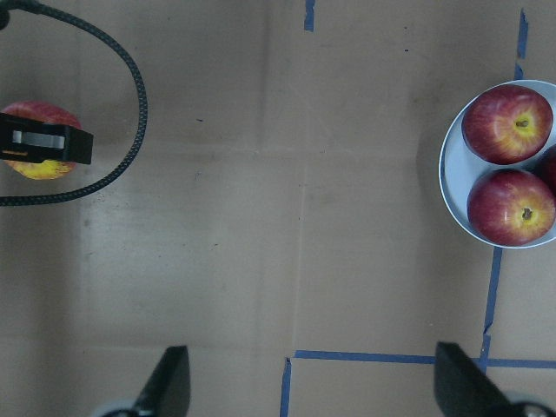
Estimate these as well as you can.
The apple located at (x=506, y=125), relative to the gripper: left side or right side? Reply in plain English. The apple located at (x=506, y=125) lies to the gripper's right.
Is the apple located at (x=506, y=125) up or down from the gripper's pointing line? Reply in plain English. For pointing at the apple located at (x=506, y=125), the required vertical shift in the gripper's own frame is up.
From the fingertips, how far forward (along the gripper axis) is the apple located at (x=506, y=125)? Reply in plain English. Only counting the approach direction, the apple located at (x=506, y=125) is forward of the fingertip plane by 236 mm.
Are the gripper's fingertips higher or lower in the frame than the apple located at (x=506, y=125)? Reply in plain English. The gripper's fingertips are lower in the frame.
